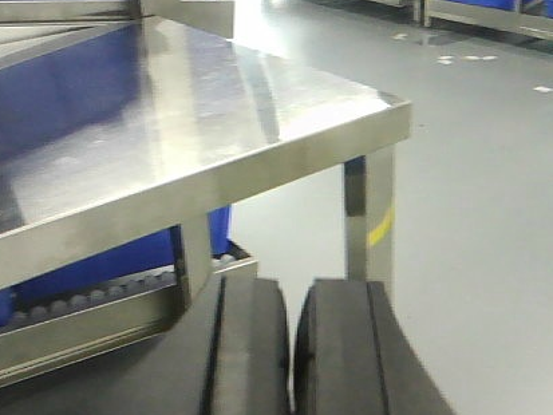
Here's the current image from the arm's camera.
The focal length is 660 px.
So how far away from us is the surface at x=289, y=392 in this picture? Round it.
Looking through the camera, the surface at x=289, y=392 is about 9cm away.
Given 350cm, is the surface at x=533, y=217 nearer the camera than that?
yes
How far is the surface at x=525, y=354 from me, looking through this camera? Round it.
The surface at x=525, y=354 lies at roughly 142cm from the camera.
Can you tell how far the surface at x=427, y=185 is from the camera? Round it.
The range from the camera to the surface at x=427, y=185 is 209cm.
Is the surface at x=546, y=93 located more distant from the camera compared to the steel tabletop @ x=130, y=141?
yes
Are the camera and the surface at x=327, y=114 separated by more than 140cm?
no
